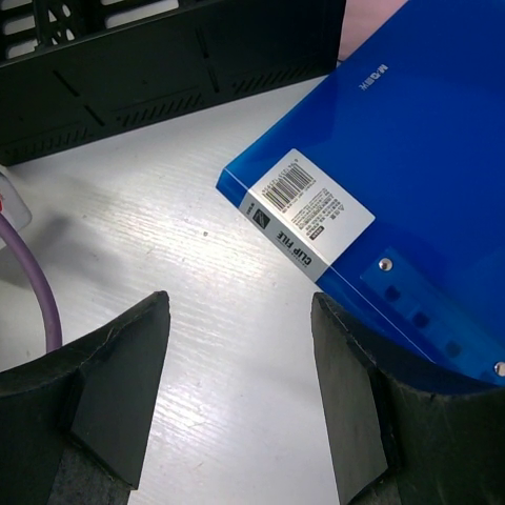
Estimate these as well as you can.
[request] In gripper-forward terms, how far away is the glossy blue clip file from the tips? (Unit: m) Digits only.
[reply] 0.156
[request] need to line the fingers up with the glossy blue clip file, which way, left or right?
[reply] right
